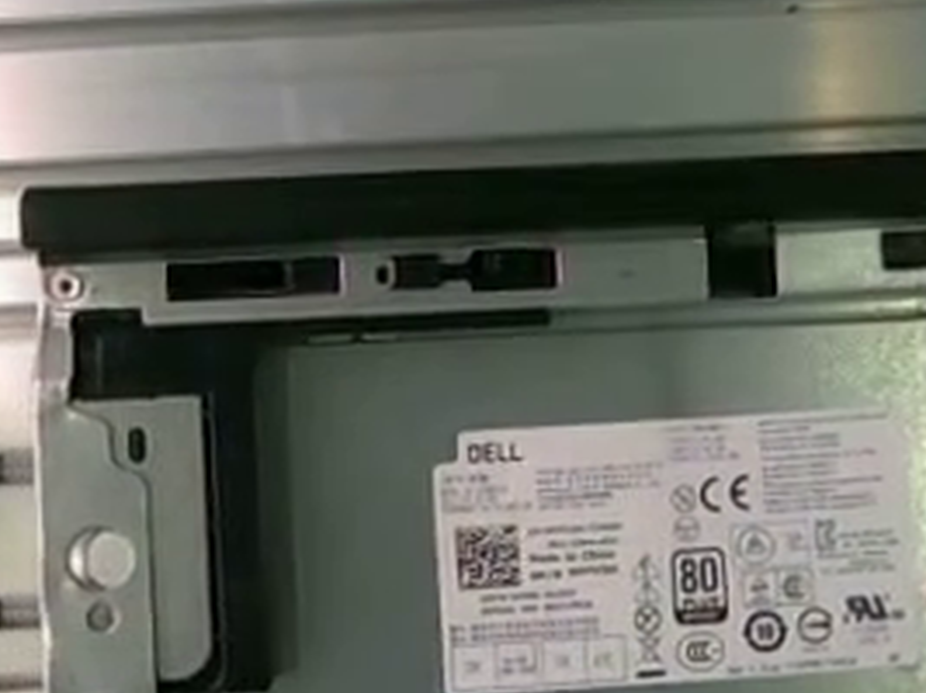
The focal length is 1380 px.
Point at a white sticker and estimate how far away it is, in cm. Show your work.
Location: (702, 545)
Edges: (441, 566), (909, 537)
Apparent size = sqrt((909 - 441)^2 + (566 - 537)^2) = 469 px
True size: about 7.6 cm
Depth = focal length * true size / apparent size = 1380 * 7.6 / 469 = 22.4 cm
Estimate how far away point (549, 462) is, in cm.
22.1
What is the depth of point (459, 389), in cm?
22.1
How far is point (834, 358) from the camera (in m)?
0.222
